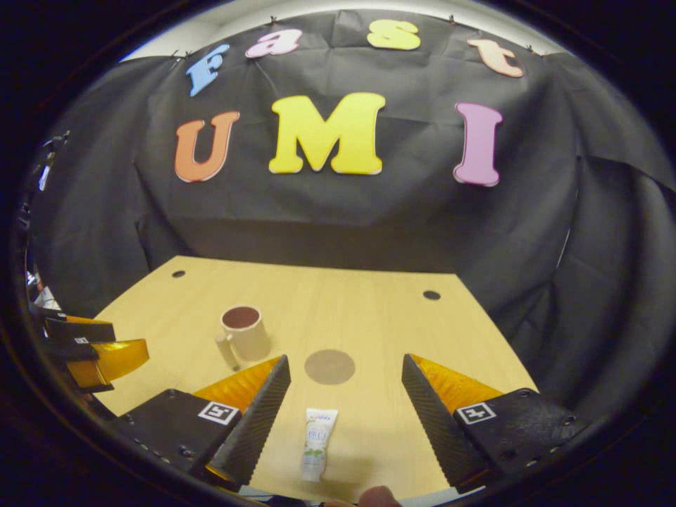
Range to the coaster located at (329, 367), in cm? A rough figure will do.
I'd estimate 35 centimetres.
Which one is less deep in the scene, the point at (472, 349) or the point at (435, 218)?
The point at (472, 349), by the look of it.
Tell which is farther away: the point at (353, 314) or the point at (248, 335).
The more distant is the point at (353, 314).
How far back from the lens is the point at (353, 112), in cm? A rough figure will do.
The depth is 55 centimetres.
